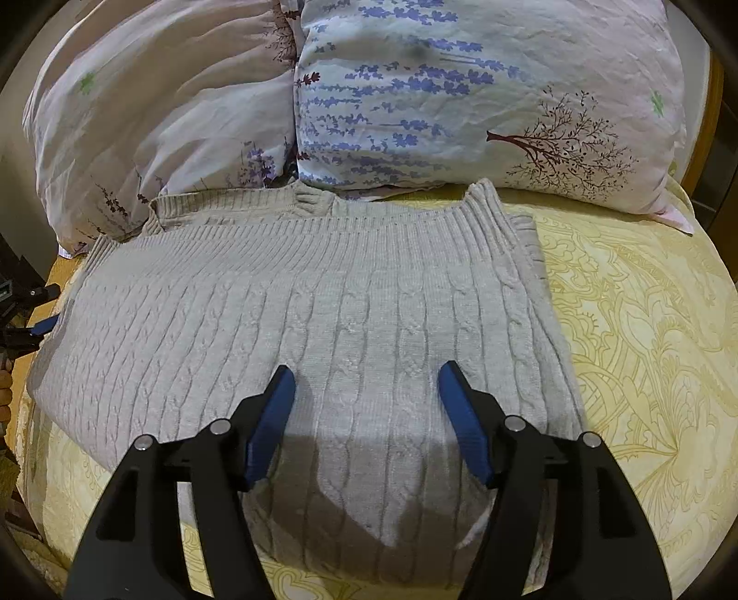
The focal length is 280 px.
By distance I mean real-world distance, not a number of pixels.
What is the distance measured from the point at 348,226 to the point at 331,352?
102mm

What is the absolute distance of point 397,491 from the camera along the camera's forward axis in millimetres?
88

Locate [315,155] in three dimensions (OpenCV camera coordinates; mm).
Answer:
(-40, -113, 199)

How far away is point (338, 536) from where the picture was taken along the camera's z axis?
0.254 feet

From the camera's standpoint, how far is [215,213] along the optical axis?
9.45 inches

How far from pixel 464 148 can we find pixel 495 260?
0.086 meters

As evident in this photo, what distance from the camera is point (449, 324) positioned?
0.437 feet

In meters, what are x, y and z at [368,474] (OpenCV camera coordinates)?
(0.001, 0.064, 0.092)

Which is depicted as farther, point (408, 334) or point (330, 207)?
point (330, 207)

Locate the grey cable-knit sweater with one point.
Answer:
[323,324]

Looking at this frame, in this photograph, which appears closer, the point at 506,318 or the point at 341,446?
the point at 341,446

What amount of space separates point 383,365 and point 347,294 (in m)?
0.045

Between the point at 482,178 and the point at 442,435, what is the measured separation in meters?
0.182

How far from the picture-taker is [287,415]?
102mm

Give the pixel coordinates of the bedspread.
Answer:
[645,345]

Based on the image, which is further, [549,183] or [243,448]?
[549,183]

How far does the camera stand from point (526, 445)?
0.062 m

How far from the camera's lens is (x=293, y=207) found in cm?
23.1

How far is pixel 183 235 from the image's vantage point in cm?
22.3
